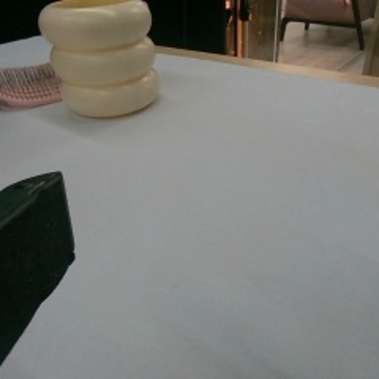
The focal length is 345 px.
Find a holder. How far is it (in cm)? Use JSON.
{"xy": [98, 60], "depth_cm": 30.5}
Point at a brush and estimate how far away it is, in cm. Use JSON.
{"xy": [24, 84], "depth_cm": 38.9}
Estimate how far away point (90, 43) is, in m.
0.30
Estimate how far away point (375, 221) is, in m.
0.20
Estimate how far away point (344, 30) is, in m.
3.69
